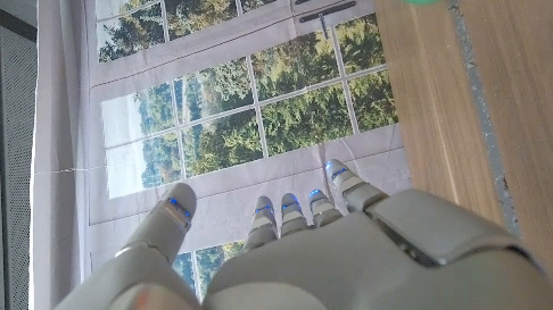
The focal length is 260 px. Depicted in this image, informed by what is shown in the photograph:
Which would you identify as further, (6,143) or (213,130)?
(6,143)

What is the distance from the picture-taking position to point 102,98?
66.9 cm

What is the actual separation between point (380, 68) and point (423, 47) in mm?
188

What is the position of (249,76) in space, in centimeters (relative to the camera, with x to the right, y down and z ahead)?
(-6.0, -16.4, 59.5)

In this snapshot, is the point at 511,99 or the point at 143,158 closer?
the point at 511,99

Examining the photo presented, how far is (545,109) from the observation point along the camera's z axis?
0.18m

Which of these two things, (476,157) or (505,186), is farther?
(476,157)

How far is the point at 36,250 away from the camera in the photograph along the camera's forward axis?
0.60 meters

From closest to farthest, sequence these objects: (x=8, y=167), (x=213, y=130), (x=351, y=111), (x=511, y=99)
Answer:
1. (x=511, y=99)
2. (x=351, y=111)
3. (x=213, y=130)
4. (x=8, y=167)

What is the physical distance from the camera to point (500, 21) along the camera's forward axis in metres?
0.21

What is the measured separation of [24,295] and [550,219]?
1.67 meters

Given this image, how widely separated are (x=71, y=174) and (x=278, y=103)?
20.90 inches

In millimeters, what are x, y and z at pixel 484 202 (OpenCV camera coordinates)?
(223, 47, 263)

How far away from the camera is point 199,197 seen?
1.859 ft

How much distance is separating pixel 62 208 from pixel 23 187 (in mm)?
880

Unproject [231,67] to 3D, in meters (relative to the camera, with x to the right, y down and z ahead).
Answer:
(-0.104, -0.186, 0.609)

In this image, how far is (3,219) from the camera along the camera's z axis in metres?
1.11

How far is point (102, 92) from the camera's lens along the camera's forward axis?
26.48 inches

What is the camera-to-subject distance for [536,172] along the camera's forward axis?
0.630 ft

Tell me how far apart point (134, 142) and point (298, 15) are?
473mm

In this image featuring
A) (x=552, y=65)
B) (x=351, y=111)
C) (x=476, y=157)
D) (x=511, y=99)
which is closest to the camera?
(x=552, y=65)

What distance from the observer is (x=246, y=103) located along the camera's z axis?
586 mm

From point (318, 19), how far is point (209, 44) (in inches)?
10.25
